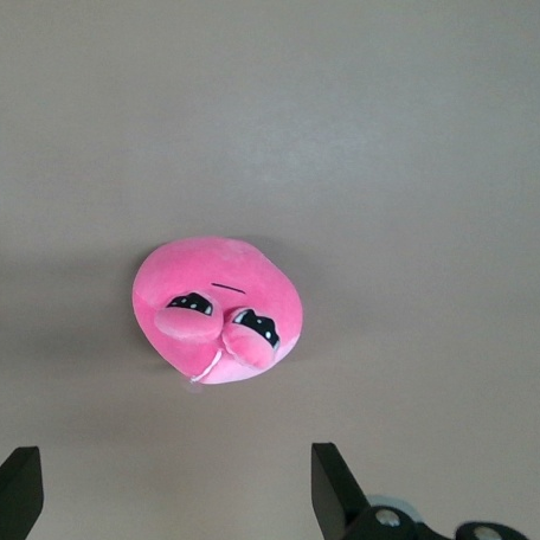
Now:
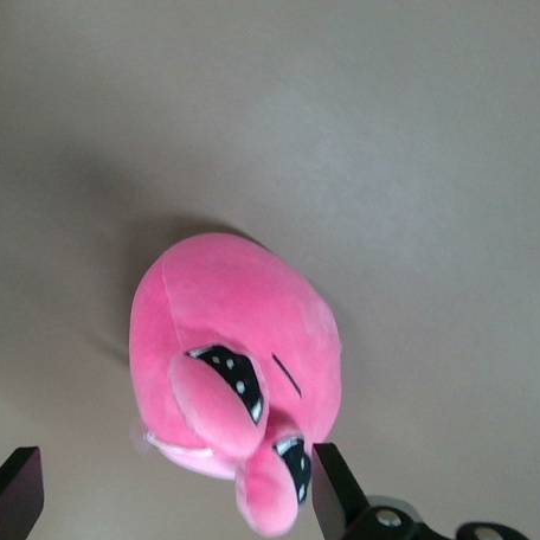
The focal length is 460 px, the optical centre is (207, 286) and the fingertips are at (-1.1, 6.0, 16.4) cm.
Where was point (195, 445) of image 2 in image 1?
[210, 359]
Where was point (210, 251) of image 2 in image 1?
[151, 261]
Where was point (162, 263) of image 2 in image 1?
[134, 287]
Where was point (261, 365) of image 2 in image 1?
[207, 292]
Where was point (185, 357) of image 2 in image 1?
[159, 312]
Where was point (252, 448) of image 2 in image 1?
[217, 328]
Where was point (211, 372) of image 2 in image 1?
[173, 308]
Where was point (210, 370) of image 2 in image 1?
[172, 308]
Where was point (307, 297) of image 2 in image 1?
[216, 244]
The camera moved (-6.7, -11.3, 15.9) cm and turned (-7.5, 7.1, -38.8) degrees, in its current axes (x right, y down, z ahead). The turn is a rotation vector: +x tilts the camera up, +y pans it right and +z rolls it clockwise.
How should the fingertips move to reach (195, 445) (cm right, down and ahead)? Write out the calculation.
In image 1: (210, 359)
Lens distortion: small
Without the rotation = (210, 359) rotated by (7.5, -7.1, 38.8) degrees = (130, 270)
Parallax in y = 270 - 445 = -175 px
Pixels from centre = 270 - 286 = -16 px
Depth = (focal length * move down - pixels from centre * move ahead) / parallax = (460 * (-11.3) - (-16) * 15.9) / (-175) = (-5198 - (-254.4)) / (-175) = -4943.6 / (-175) = 28.2 cm
Right of the camera = (x - centre x) * depth / focal length = (195 - 207) * 28.2 / 460 = -0.7 cm
Down from the camera = (y - centre y) * depth / focal length = (445 - 286) * 28.2 / 460 = 9.7 cm
From the fingertips = (right, down, depth) - fingertips = (-0.7, 9.7, 28.2) - (-1.1, 6.0, 16.4) = (0.4, 3.7, 11.8) cm
If I closed now, would that point be between the fingertips? no
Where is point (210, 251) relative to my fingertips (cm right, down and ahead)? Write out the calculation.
In image 1: (151, 261)
Lens distortion: small
Without the rotation = (151, 261) rotated by (7.5, -7.1, 38.8) degrees = (144, 153)
Parallax in y = 153 - 251 = -98 px
Pixels from centre = 153 - 286 = -133 px
Depth = (focal length * move down - pixels from centre * move ahead) / parallax = (460 * (-11.3) - (-133) * 15.9) / (-98) = (-5198 - (-2114.7)) / (-98) = -3083.3 / (-98) = 31.5 cm
Right of the camera = (x - centre x) * depth / focal length = (210 - 207) * 31.5 / 460 = 0.2 cm
Down from the camera = (y - centre y) * depth / focal length = (251 - 286) * 31.5 / 460 = -2.4 cm
From the fingertips = (right, down, depth) - fingertips = (0.2, -2.4, 31.5) - (-1.1, 6.0, 16.4) = (1.3, -8.4, 15.1) cm
If I closed now, would that point be between the fingertips? no
